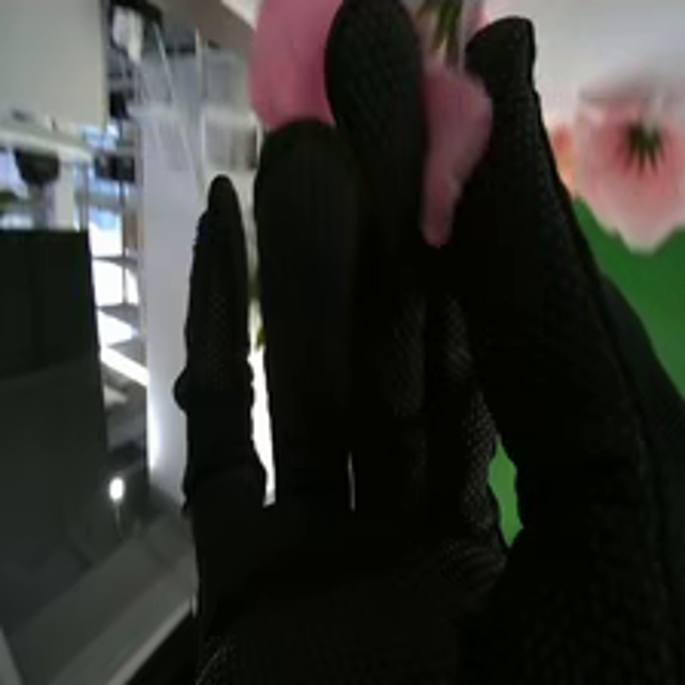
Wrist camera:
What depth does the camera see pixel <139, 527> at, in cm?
Its depth is about 327.8 cm.
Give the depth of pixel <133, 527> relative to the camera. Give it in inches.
Somewhere near 128.9 in.
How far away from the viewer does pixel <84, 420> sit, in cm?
Maybe 72.3 cm.
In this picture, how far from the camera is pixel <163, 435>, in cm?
Approximately 322.4 cm.
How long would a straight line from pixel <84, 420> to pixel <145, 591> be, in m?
roughly 2.602 m
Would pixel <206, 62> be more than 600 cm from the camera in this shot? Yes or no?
no
